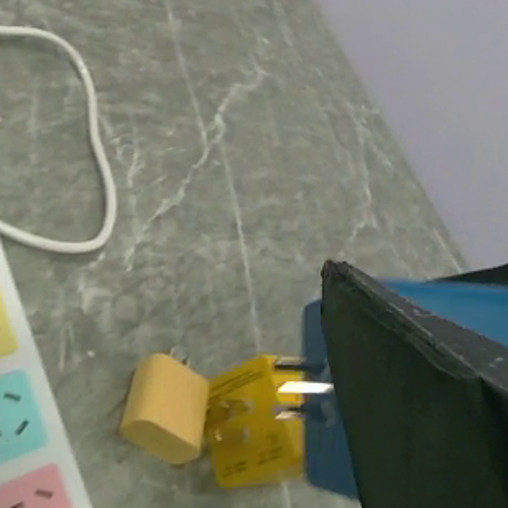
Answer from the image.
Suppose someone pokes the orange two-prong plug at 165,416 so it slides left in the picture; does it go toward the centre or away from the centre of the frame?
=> away from the centre
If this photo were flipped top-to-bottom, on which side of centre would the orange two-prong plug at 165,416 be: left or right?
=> left
